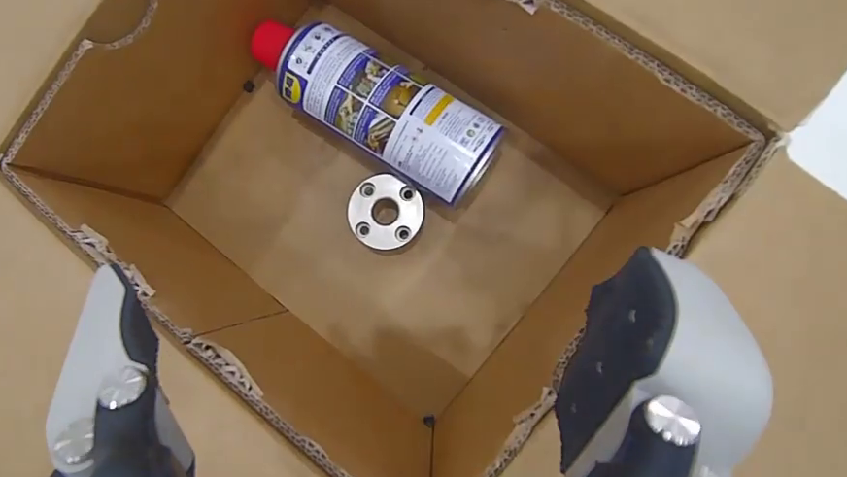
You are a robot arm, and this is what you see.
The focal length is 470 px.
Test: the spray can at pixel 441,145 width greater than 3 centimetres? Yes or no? yes
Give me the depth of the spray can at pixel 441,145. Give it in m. 0.297 metres
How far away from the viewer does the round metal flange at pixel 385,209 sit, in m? 0.363 metres
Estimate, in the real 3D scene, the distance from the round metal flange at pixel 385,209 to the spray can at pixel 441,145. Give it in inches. 3.3 inches
